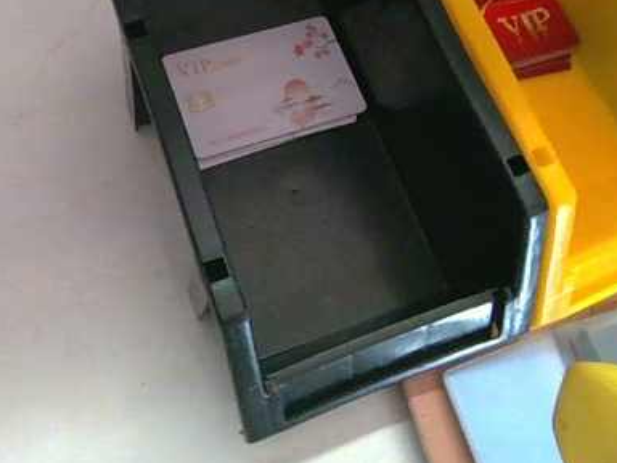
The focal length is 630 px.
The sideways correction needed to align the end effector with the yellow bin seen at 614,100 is 7.5 inches right.
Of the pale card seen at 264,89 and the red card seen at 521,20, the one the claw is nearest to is the pale card.
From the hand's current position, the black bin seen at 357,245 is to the right.
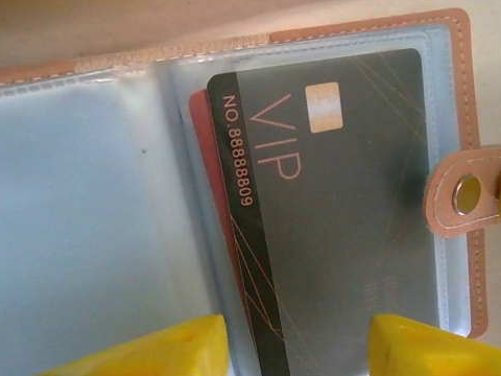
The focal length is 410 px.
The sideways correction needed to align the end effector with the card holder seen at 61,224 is 1.9 inches left.
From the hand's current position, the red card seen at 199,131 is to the left.
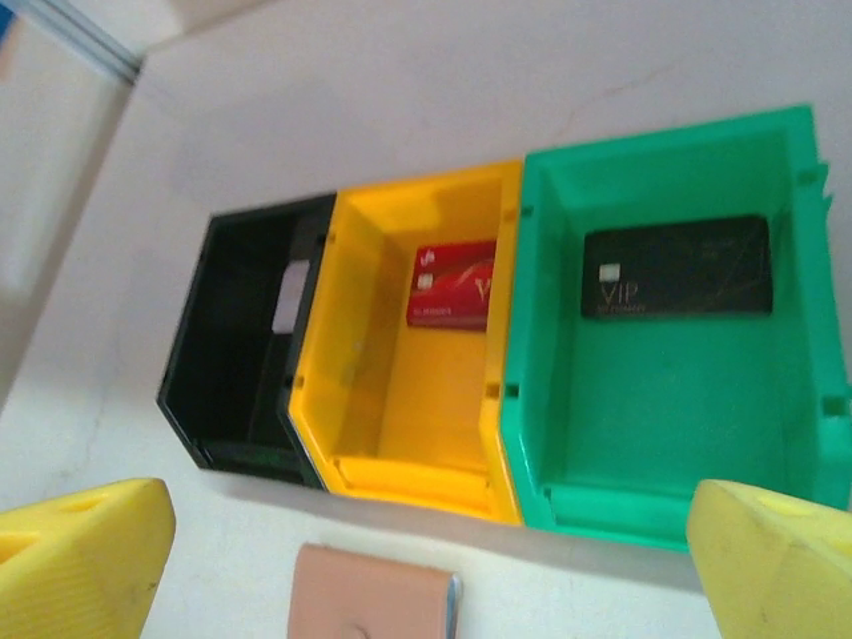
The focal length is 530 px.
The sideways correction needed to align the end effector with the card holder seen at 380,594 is 1.1 inches left.
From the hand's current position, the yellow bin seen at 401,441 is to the left.
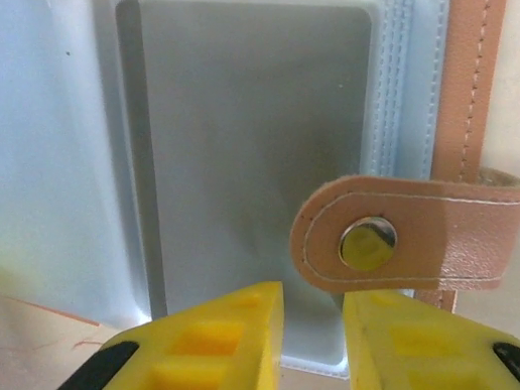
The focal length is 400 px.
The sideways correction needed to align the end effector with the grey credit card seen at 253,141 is 0.5 inches left.
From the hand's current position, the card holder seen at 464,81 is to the right.
